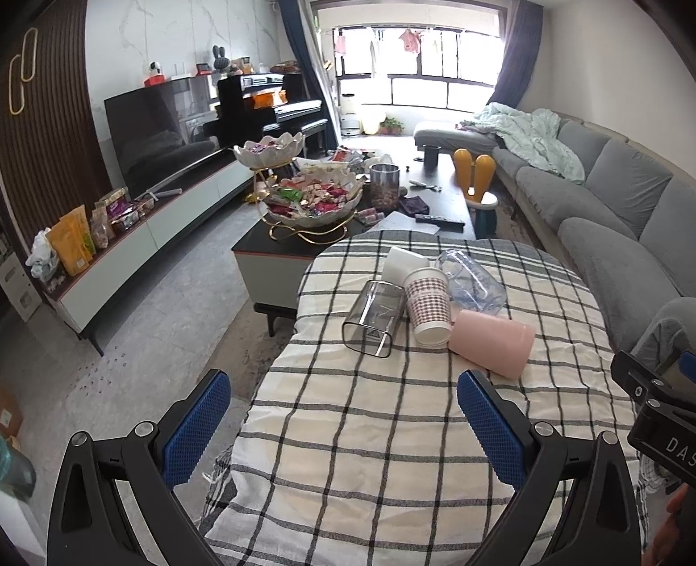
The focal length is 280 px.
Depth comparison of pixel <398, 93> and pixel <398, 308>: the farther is pixel <398, 93>.
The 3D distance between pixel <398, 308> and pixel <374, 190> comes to 60.0 cm.
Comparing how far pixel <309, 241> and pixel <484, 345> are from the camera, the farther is pixel <309, 241>.
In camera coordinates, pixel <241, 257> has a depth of 76.1 cm.
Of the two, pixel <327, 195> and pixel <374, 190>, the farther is pixel <374, 190>.
